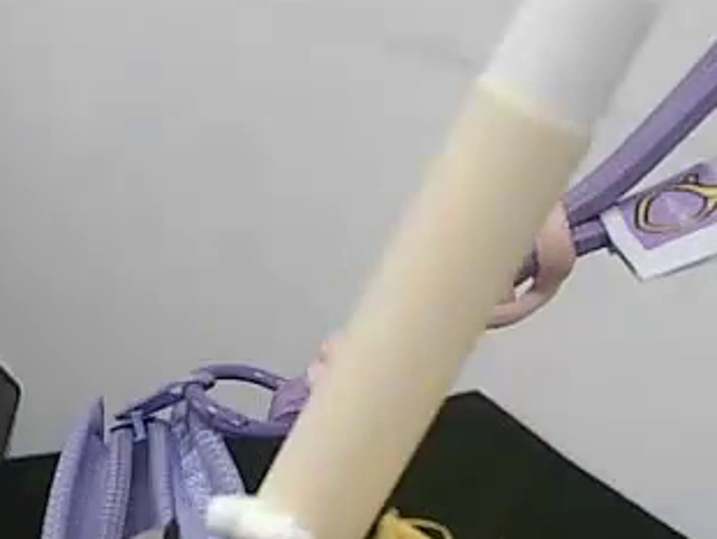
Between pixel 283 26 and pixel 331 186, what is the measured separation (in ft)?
0.517

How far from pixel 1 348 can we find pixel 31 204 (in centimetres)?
20.2

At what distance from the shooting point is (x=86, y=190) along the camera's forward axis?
117.0cm

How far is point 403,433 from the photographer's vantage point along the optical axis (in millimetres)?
118

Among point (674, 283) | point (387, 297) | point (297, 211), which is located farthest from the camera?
point (297, 211)

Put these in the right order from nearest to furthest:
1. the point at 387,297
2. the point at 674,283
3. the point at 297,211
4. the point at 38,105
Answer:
the point at 387,297 < the point at 674,283 < the point at 297,211 < the point at 38,105

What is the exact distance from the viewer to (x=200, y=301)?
102.1 cm

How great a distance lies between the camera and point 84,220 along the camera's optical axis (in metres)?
1.175

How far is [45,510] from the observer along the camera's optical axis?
18.25 inches

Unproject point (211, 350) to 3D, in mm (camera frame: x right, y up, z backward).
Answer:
(-142, -78, -1006)

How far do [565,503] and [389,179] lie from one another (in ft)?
1.032

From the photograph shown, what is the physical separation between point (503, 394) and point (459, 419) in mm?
88

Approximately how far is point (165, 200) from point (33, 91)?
12.61 inches

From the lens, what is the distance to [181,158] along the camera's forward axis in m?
1.043

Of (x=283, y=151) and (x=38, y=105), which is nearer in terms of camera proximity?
(x=283, y=151)

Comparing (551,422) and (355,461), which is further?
(551,422)

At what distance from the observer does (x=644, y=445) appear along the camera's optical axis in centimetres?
68.6

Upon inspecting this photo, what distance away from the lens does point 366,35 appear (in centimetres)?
85.7

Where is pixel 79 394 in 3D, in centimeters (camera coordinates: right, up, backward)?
(-32.2, -14.5, -118.6)

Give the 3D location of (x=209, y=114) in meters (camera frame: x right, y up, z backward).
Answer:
(-0.144, 0.150, -1.007)

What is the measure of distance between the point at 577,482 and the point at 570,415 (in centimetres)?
7.8

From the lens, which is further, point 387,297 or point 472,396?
point 472,396

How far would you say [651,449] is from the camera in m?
0.681
